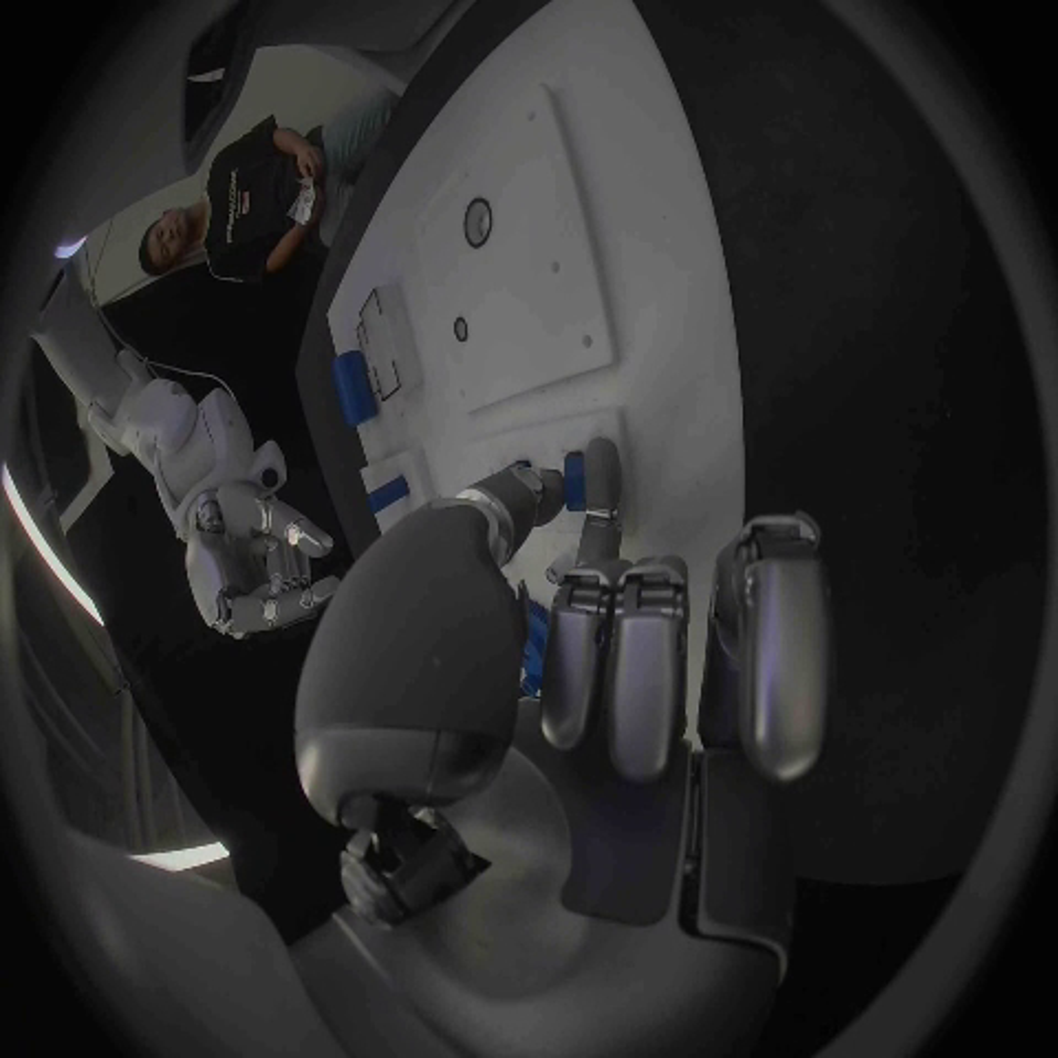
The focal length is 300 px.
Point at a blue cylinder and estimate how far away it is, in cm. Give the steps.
Position in the image: (351, 369)
Endpoints: (346, 354), (363, 423)
Apparent size = √((363 - 346)² + (423 - 354)²) = 71 px
Physical size ≈ 6.0 cm
Distance = focal length · physical size / apparent size = 300 · 6.0 / 71 = 25.4 cm
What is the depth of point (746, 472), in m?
0.111
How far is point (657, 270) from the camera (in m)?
0.097
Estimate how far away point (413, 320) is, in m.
0.195
